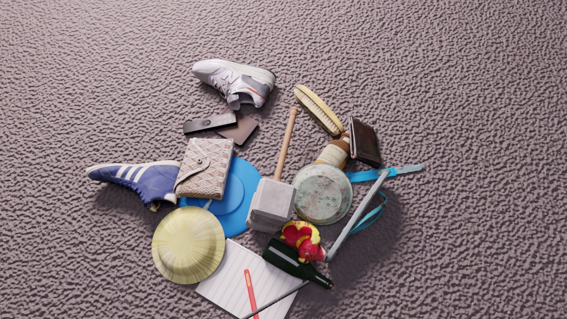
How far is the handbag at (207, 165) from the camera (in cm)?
103.1
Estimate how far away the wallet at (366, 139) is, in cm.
104.5
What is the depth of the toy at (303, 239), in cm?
93.7
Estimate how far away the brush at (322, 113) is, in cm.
110.5
